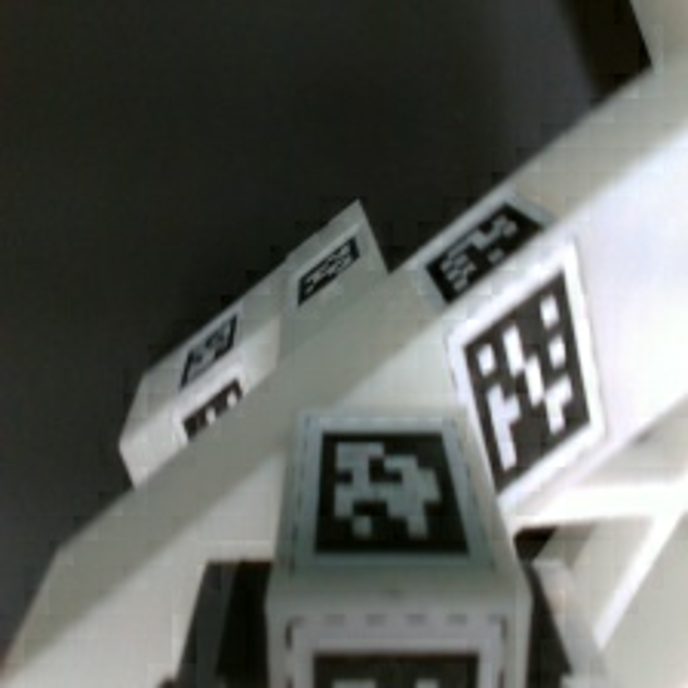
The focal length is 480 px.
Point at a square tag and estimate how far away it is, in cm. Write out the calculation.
Position in the image: (523, 370)
Opposite edges: (458, 385), (591, 361)
Size in the image = √((591 - 458)² + (385 - 361)²) = 135 px
Real size ≈ 2.8 cm
Distance from the camera = focal length · real size / size in the image = 480 · 2.8 / 135 = 10.0 cm
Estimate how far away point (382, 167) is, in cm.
18.5
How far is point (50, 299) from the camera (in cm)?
18.3
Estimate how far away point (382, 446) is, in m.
0.082
